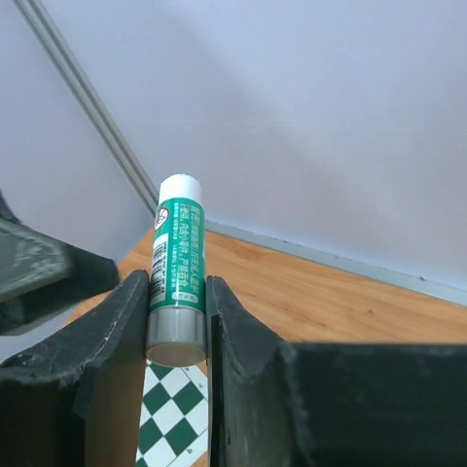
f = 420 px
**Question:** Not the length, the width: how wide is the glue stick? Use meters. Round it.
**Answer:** about 0.02m

